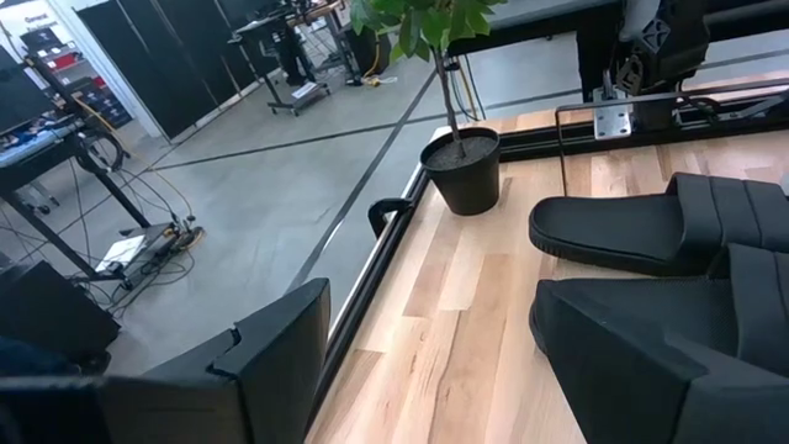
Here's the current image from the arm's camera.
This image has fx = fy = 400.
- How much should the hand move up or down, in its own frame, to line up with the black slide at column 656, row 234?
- down 7.8 cm
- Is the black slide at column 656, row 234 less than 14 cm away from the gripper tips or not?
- no
